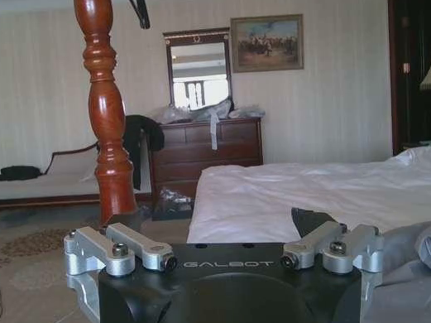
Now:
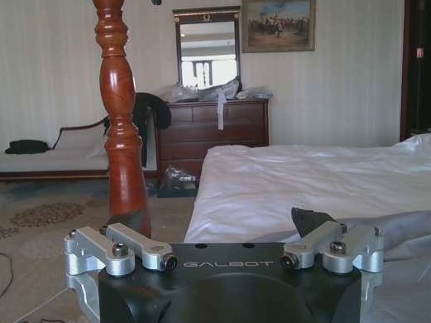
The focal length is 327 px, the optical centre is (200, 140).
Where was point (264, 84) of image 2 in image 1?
[256, 102]
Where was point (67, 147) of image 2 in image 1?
[59, 171]
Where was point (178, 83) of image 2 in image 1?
[170, 104]
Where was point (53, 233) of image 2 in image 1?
[45, 262]
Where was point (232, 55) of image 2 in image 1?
[224, 75]
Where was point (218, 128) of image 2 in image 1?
[212, 148]
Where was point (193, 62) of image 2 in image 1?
[185, 83]
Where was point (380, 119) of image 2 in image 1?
[372, 134]
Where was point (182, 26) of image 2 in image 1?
[173, 49]
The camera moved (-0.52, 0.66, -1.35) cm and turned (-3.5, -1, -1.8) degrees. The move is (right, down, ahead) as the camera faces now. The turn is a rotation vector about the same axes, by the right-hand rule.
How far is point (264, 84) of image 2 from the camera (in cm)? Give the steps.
Same point in image 1: (256, 102)
Lens distortion: small
With the camera's turn undone = (256, 102) rotated by (3.5, 1, 1.8) degrees = (264, 83)
Parallax in y = 83 - 84 = -1 px, too small to triangulate
Depth: about 374.7 cm
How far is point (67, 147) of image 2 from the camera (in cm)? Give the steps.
Same point in image 1: (59, 171)
Lens distortion: small
With the camera's turn undone = (59, 171) rotated by (3.5, 1, 1.8) degrees = (66, 146)
Parallax in x = 66 - 67 = -1 px, too small to triangulate
Depth: about 380.0 cm
